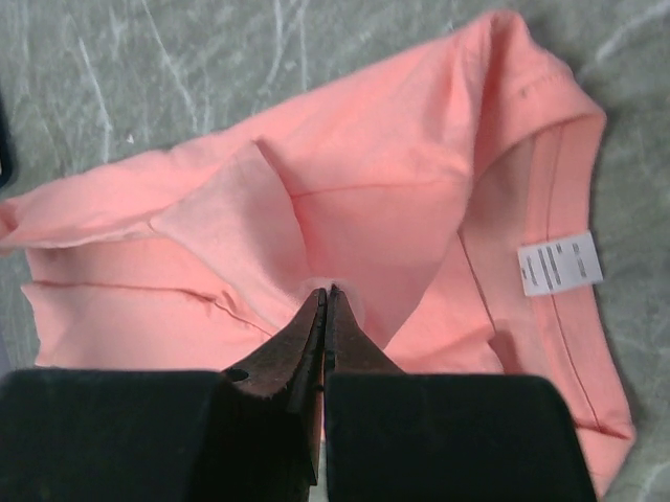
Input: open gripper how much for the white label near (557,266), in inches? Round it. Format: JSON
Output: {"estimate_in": 1}
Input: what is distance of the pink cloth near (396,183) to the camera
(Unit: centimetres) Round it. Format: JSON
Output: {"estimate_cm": 23}
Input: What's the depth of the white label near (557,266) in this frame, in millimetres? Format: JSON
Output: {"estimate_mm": 201}
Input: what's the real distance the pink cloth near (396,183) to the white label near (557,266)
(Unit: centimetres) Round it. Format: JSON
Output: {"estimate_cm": 9}
